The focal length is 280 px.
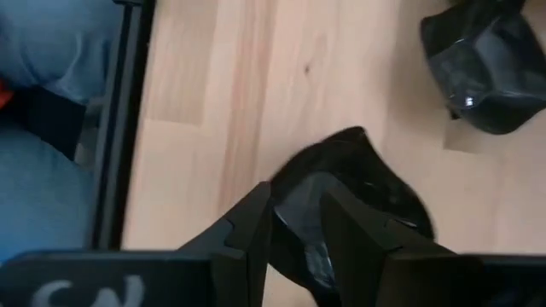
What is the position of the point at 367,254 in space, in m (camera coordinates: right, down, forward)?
(0.024, 0.026, 0.069)

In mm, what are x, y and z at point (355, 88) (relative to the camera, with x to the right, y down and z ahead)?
(62, -49, 210)

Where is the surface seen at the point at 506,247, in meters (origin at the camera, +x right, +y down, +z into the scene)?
(0.178, 0.073, 0.210)

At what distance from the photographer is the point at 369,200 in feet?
0.52

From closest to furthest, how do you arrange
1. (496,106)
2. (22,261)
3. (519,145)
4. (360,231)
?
(22,261), (360,231), (496,106), (519,145)

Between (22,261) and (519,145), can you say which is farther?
(519,145)

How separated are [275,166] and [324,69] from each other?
8.2cm

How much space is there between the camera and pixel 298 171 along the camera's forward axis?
15.8 centimetres

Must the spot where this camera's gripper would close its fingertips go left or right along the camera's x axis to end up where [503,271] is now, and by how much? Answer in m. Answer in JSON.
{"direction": "right", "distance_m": 0.018}

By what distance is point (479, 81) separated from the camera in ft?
0.57

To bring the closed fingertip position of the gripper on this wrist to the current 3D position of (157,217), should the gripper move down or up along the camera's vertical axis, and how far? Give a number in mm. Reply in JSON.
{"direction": "down", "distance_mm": 33}

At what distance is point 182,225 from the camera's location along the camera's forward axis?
0.707ft

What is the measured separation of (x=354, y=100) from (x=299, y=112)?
1.70 inches

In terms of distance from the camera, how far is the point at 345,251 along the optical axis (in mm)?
84

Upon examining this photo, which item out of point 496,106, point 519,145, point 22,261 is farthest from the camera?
point 519,145

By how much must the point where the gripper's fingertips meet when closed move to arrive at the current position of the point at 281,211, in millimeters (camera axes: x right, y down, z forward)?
(-5, 15, 46)

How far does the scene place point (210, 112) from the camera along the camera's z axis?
212mm

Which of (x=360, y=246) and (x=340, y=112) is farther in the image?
(x=340, y=112)

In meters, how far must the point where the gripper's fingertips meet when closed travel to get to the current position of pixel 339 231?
0.02

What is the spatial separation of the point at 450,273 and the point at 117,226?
0.23m

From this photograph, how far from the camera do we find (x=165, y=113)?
21.3cm

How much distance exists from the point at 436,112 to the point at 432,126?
11 mm

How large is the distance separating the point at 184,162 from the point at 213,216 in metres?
0.05

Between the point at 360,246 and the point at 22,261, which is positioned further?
the point at 360,246

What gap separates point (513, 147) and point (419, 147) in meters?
0.07

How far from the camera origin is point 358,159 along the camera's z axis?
0.16 m

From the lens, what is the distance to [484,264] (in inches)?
1.41
